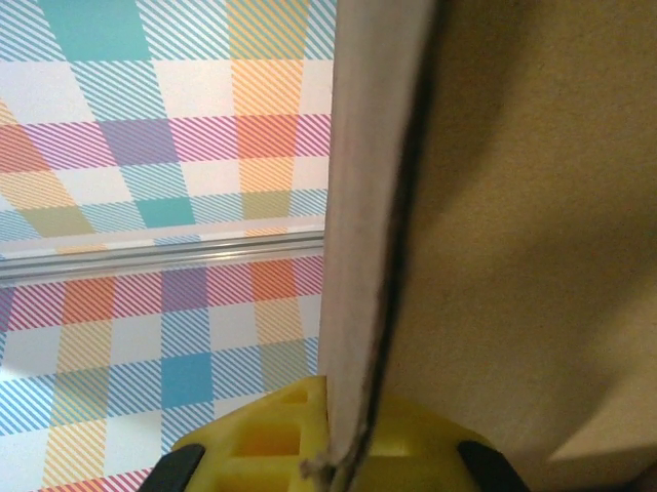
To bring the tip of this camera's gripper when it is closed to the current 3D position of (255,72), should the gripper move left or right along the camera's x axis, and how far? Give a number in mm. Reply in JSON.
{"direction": "left", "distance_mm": 86}

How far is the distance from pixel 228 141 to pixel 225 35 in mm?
168

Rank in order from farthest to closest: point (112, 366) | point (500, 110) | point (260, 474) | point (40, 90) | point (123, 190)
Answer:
1. point (112, 366)
2. point (123, 190)
3. point (40, 90)
4. point (500, 110)
5. point (260, 474)

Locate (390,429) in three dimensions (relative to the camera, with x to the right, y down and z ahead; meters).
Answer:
(0.012, 0.032, 0.071)

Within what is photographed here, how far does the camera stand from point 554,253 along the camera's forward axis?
4.45 inches

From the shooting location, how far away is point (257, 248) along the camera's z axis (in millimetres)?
837

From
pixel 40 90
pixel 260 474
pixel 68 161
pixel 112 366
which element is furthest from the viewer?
pixel 112 366

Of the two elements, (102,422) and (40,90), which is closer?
(40,90)

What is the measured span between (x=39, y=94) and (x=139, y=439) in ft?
1.748

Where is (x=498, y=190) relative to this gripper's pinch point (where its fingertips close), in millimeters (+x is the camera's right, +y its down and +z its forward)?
(42, -49, 7)

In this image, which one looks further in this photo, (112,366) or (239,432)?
(112,366)

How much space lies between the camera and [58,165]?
1.859ft

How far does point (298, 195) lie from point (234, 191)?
114 millimetres

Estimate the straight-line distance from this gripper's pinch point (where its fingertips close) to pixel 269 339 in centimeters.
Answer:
69.7

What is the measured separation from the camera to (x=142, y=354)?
72.5 cm

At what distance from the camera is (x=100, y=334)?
2.399 feet

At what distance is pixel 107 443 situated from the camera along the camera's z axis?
2.136 ft

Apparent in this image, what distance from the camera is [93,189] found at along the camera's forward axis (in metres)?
0.621

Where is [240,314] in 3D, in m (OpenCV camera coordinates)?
(-0.161, 0.130, 0.784)

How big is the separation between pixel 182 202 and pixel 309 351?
0.358 m

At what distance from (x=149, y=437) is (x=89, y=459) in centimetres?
9.2

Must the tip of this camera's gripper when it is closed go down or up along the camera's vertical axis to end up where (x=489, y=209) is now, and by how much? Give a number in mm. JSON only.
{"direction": "up", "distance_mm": 45}

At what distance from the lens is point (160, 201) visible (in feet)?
2.227

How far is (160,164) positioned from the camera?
602 mm

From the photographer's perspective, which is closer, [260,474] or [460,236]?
[260,474]

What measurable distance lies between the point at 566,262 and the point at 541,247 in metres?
0.011

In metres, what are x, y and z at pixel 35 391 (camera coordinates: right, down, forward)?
(-0.487, 0.243, 0.675)
